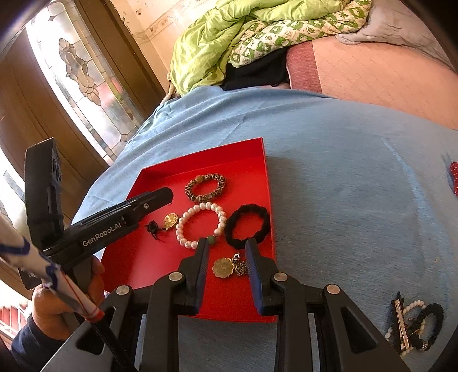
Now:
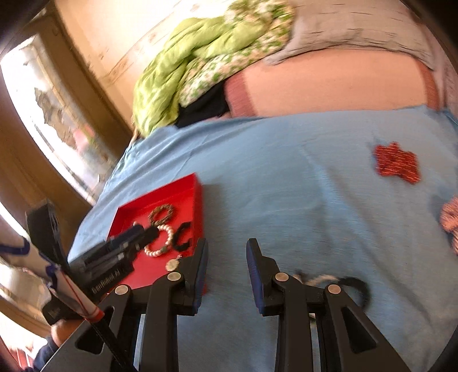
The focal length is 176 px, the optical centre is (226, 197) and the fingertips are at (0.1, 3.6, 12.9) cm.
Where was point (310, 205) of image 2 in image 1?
[405, 212]
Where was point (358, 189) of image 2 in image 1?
[442, 205]
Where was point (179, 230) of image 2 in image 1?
[236, 214]
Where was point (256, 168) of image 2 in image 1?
[338, 151]
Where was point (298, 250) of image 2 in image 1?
[396, 267]
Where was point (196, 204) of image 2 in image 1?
[269, 181]
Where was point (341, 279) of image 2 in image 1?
[428, 306]
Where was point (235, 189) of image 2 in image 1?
[314, 170]
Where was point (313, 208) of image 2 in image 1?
[409, 217]
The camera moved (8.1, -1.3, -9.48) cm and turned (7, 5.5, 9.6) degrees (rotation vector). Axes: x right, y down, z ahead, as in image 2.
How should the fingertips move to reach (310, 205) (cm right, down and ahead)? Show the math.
In image 1: (405, 212)
Lens distortion: too large to triangulate
Estimated depth ≈ 23.9 cm
Right of the camera ≈ 12.4 cm
Down from the camera ≈ 1.2 cm
Offset = (right, down, depth) - fingertips = (12.4, 1.2, 23.9) - (0.1, 3.6, 12.9) = (12.3, -2.4, 11.0) cm
Would the fingertips close on that exact spot? no
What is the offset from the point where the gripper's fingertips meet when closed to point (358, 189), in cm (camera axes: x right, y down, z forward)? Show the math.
In image 1: (442, 205)
Lens distortion: too large to triangulate
Estimated depth ≈ 21.5 cm
Right of the camera ≈ 20.5 cm
Down from the camera ≈ -1.2 cm
Offset = (right, down, depth) - fingertips = (20.5, -1.2, 21.5) - (0.1, 3.6, 12.9) = (20.4, -4.8, 8.6) cm
Would the fingertips close on that exact spot? no
